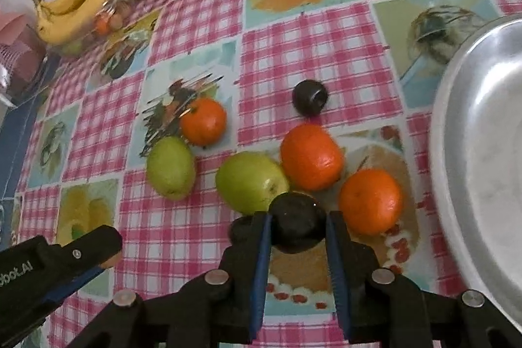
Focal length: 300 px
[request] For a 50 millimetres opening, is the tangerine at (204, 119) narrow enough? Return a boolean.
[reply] true
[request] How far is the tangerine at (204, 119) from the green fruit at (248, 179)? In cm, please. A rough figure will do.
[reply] 7 centimetres
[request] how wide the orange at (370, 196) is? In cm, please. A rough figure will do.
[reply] 3 centimetres
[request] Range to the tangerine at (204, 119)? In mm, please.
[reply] 212 millimetres
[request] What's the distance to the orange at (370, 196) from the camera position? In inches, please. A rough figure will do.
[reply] 6 inches
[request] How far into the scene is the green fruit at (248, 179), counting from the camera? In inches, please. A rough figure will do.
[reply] 7 inches
